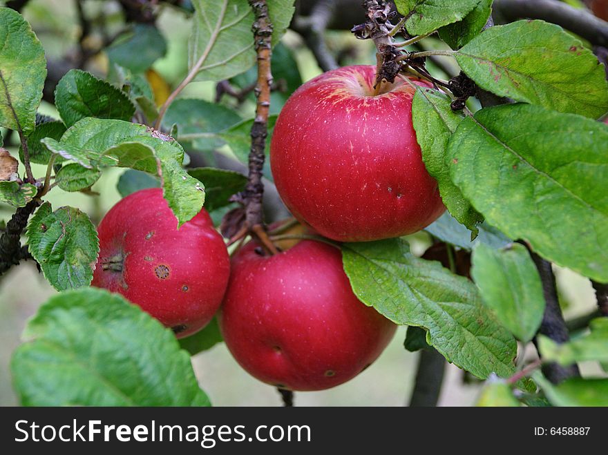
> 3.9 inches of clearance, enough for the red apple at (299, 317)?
Yes
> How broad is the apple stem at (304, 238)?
Somewhere near 0.1 inches.
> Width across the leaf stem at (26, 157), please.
Approximately 0.1 inches.
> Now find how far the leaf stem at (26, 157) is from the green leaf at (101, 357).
Roughly 4.6 inches in a straight line.
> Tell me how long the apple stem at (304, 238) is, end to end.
1.3 inches or so.
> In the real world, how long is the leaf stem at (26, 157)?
Approximately 0.9 inches.
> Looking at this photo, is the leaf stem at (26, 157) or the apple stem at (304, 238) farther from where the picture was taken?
The apple stem is deeper.
